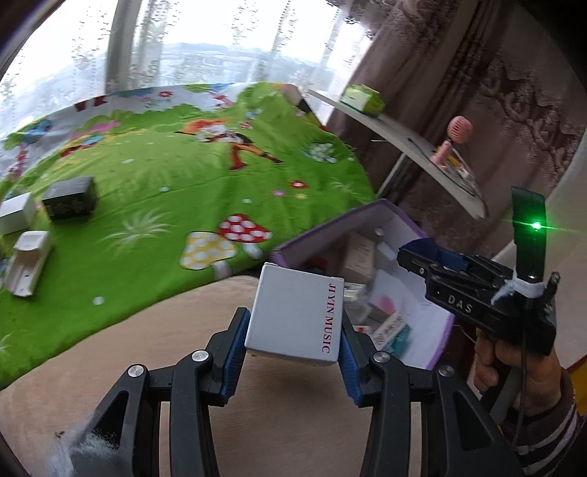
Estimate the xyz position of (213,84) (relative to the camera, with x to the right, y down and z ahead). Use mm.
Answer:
(-244, -546, 551)

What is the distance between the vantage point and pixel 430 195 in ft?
4.24

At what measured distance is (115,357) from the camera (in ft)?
0.39

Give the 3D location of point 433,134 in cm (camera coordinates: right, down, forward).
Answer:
(92.4, -76.7, 109.3)

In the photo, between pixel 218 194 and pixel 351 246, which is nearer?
pixel 218 194

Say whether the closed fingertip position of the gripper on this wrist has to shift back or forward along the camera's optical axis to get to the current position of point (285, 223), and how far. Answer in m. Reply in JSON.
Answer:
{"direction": "forward", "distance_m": 0.166}

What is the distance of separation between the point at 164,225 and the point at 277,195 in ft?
0.56

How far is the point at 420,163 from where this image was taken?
48.5cm

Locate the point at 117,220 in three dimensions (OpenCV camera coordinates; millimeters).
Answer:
(-211, -41, 219)

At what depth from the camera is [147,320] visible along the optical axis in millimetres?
148

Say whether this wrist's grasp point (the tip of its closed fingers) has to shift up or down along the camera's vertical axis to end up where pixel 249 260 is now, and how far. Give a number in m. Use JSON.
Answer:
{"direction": "up", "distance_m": 0.028}

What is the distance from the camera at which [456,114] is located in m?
0.91

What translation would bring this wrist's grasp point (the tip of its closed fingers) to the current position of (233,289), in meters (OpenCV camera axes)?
(-0.048, -0.004, 0.060)

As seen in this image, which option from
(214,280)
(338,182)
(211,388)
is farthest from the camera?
(338,182)

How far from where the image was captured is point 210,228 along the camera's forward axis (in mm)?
255

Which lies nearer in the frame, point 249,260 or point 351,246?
point 249,260

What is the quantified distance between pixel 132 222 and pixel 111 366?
174 mm

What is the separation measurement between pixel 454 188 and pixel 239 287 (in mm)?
567

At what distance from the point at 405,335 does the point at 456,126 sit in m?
0.58

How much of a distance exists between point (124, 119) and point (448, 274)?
0.68m

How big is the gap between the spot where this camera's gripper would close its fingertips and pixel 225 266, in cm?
12.1

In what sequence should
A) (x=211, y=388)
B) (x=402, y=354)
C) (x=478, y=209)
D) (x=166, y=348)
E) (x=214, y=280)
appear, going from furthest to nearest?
1. (x=478, y=209)
2. (x=402, y=354)
3. (x=214, y=280)
4. (x=166, y=348)
5. (x=211, y=388)

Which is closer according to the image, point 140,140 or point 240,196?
point 240,196

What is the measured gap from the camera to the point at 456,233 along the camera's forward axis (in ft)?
4.10

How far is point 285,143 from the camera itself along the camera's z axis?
0.42m

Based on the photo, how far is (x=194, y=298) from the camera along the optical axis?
0.565 ft

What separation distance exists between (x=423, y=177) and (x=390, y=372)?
1.58 meters
